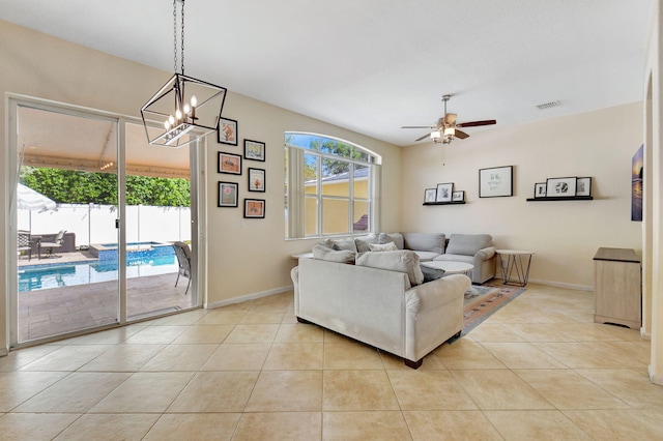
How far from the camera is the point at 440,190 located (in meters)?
6.55

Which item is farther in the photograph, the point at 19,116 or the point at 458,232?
the point at 458,232

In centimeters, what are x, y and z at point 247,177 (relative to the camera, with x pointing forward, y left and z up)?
(431, 125, 63)

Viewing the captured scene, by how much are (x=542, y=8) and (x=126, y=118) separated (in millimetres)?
4214

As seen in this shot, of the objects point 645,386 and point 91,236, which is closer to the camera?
point 645,386

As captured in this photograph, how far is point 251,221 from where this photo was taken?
4387 mm

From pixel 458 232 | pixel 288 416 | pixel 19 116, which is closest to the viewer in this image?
pixel 288 416

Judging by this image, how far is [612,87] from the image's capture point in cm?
388

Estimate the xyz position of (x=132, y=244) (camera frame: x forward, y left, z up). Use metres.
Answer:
(3.44, 2.35, -0.29)

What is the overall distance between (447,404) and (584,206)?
4.75 metres

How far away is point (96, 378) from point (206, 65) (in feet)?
10.5

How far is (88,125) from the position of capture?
10.3ft

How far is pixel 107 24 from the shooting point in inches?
104

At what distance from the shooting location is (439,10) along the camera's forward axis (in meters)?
2.46

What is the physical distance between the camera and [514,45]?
2932 millimetres

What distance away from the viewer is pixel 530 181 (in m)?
5.38

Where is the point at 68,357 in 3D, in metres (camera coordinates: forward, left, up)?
(2.56, 2.30, -1.20)

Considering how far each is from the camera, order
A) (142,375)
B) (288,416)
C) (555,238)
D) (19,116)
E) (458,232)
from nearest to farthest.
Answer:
(288,416) → (142,375) → (19,116) → (555,238) → (458,232)

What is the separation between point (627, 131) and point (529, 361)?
14.2 feet

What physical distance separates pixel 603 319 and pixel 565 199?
2394 millimetres

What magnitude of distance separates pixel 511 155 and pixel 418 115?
6.96ft

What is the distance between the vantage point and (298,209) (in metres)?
5.20

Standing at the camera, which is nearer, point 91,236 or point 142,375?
point 142,375
